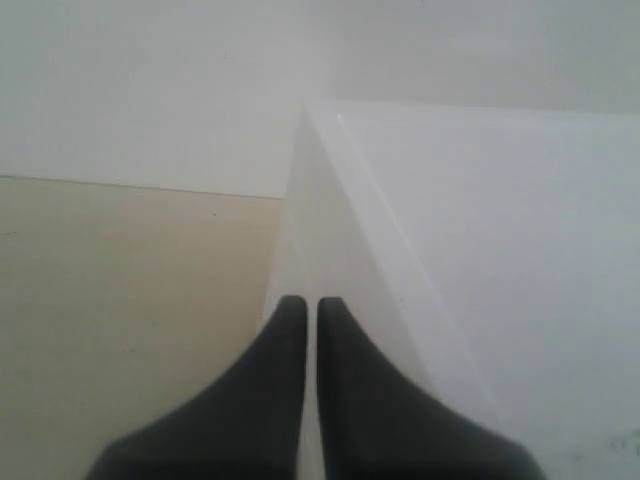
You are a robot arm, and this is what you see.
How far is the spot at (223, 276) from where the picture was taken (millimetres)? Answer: Approximately 519mm
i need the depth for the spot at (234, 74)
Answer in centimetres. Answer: Approximately 53.3cm
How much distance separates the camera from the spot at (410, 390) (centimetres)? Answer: Approximately 7.5cm
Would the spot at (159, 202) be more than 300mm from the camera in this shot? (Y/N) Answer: Y
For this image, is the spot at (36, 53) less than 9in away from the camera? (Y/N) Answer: N
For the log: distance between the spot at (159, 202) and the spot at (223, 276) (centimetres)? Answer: Approximately 14.6cm
